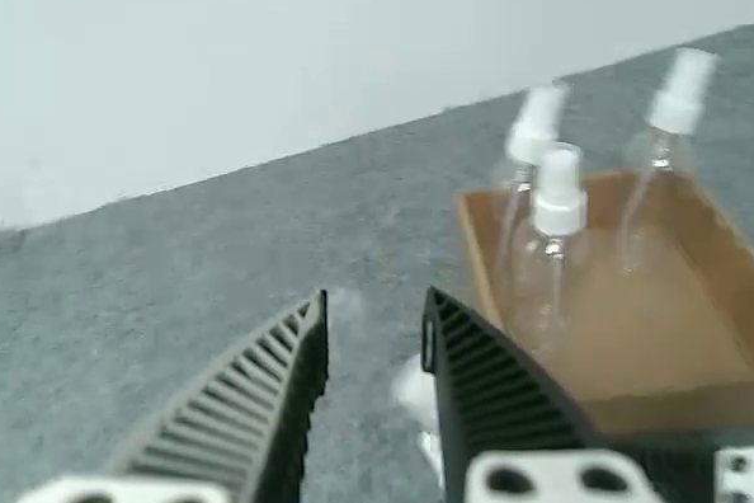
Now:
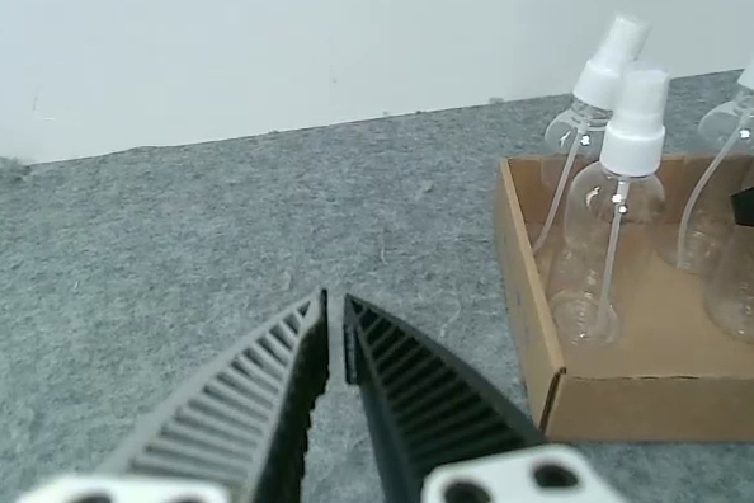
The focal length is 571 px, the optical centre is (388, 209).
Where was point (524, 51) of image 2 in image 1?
[473, 61]
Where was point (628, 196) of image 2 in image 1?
[562, 246]
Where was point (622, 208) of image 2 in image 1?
[559, 255]
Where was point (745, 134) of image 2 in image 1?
[661, 163]
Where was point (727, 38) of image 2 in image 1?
[663, 20]
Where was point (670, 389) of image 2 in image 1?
[606, 405]
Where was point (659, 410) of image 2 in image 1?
[600, 419]
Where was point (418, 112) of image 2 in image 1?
[381, 128]
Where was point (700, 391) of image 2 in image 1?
[629, 404]
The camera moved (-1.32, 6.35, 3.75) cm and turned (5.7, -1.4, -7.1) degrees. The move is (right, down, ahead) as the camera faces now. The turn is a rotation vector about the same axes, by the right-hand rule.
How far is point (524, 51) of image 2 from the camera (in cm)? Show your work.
In image 1: (473, 61)
Lens distortion: small
Without the rotation = (473, 61) rotated by (-5.7, 1.4, 7.1) degrees = (499, 132)
Parallax in y = 132 - 51 = 81 px
Pixels from centre = 132 - 209 = -77 px
Depth = (focal length × move down - pixels from centre × move ahead) / parallax = (571 × 6.35 - (-77) × 3.75) / 81 = (3625.85 - (-288.75)) / 81 = 3914.6 / 81 = 48.3 cm
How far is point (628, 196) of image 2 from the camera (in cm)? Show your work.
In image 1: (562, 246)
Lens distortion: small
Without the rotation = (562, 246) rotated by (-5.7, 1.4, 7.1) degrees = (570, 327)
Parallax in y = 327 - 196 = 131 px
Pixels from centre = 327 - 209 = 118 px
Depth = (focal length × move down - pixels from centre × move ahead) / parallax = (571 × 6.35 - 118 × 3.75) / 131 = (3625.85 - 442.5) / 131 = 3183.35 / 131 = 24.3 cm
